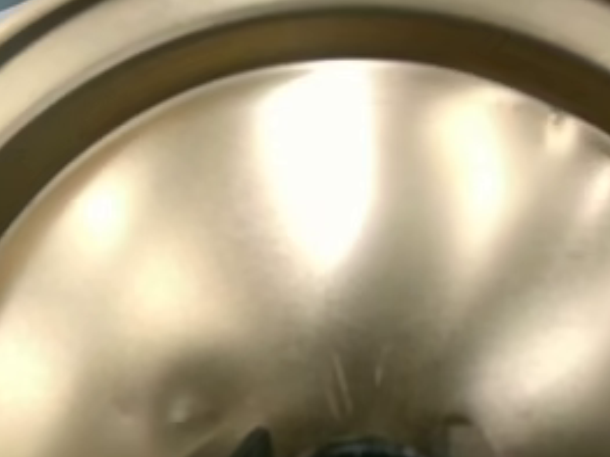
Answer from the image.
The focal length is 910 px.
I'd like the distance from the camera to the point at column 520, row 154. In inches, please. 5.8 inches or so.
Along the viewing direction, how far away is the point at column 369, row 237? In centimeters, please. 15.0 centimeters, roughly.
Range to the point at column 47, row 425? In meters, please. 0.159 meters, roughly.
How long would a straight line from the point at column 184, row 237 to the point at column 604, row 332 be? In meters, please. Close to 0.071 meters.
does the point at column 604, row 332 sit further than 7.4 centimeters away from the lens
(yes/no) yes
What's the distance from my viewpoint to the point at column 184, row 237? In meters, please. I'd estimate 0.155 meters.
